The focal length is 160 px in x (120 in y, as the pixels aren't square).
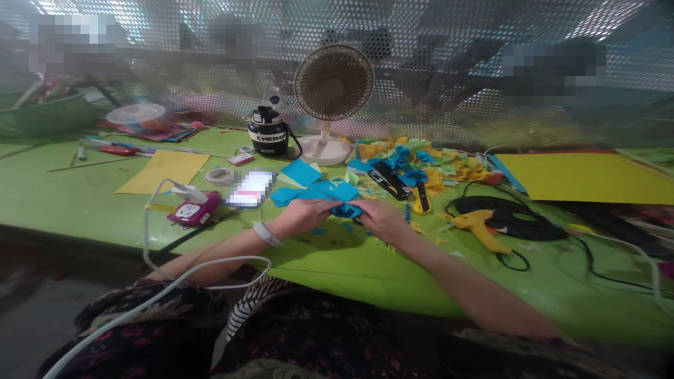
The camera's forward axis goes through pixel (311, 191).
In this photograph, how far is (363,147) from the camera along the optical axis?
1.928ft

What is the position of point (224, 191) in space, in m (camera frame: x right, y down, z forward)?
(-0.218, -0.001, 0.412)

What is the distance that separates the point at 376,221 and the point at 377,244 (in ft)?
0.34

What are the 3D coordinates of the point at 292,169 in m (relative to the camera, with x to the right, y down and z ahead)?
(-0.056, -0.085, 0.483)

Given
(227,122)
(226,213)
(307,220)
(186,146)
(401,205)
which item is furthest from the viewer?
(227,122)

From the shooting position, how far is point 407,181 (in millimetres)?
481

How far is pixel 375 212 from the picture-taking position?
26.9cm

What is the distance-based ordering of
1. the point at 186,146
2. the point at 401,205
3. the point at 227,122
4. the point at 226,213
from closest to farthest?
1. the point at 226,213
2. the point at 401,205
3. the point at 186,146
4. the point at 227,122

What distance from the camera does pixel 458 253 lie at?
1.060 ft

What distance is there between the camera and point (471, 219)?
36.2 cm

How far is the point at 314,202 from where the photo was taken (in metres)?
0.27

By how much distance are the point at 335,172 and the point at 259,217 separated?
27.9cm

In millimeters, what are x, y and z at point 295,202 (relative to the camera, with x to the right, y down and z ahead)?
(-28, 26, 285)

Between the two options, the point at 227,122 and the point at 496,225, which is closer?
the point at 496,225

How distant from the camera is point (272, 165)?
0.51 meters

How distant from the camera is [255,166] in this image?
497mm

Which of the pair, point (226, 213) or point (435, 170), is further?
point (435, 170)

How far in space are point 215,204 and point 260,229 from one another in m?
0.17

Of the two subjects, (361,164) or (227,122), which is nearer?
(361,164)

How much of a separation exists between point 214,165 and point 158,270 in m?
0.39

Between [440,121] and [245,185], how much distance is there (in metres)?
0.97

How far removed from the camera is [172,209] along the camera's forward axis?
9.45 inches

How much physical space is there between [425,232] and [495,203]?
0.837ft
